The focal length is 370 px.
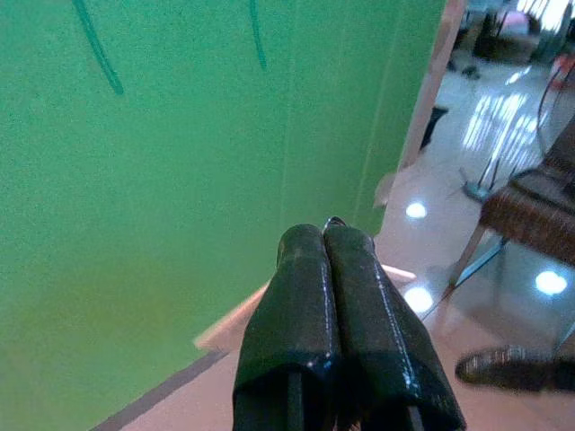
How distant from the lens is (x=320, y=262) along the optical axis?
74 millimetres

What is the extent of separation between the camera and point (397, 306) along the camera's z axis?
0.064m

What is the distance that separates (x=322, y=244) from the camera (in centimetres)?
8.6

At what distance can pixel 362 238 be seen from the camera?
0.286ft

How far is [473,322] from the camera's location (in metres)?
0.886

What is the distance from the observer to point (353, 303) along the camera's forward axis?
0.063m

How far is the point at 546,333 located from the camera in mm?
872

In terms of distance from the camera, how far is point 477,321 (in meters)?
0.886

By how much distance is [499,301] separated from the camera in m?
0.936
